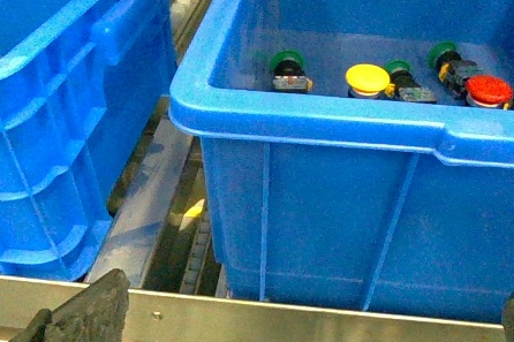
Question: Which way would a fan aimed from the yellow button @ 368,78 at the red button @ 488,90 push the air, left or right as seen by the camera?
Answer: right

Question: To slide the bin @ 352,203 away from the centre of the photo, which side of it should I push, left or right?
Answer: left

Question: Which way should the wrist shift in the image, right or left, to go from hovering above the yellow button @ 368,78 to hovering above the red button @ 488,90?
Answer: right

